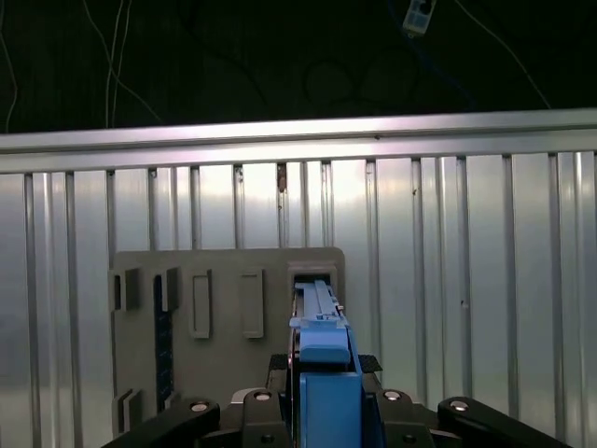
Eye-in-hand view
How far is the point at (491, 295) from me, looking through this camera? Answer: 32.4 cm, roughly.
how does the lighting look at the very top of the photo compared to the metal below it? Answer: much darker
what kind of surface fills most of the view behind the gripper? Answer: ridged silvery metal
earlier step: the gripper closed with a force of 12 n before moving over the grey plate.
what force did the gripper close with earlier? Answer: it closed with a force of 12 n.
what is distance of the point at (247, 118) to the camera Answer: That's 117.0 cm.
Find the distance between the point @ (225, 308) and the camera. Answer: 32.5 cm, roughly.
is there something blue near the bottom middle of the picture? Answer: yes
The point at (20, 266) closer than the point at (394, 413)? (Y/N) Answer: N
